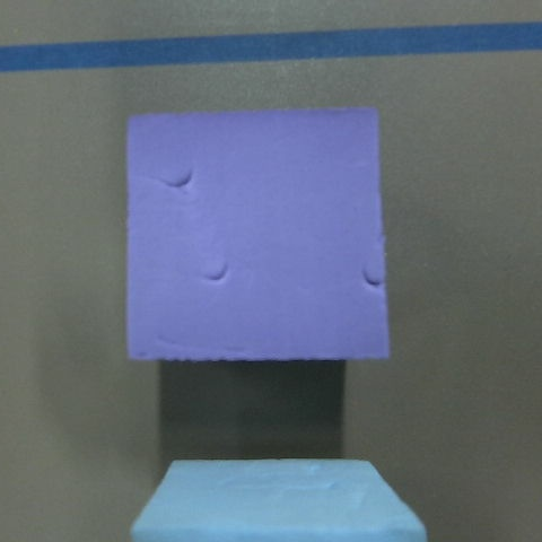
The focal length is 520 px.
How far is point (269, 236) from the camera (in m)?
0.12
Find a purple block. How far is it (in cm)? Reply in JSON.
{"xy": [256, 236], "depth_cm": 12.5}
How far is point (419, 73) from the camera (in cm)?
18.4
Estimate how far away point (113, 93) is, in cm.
19.2
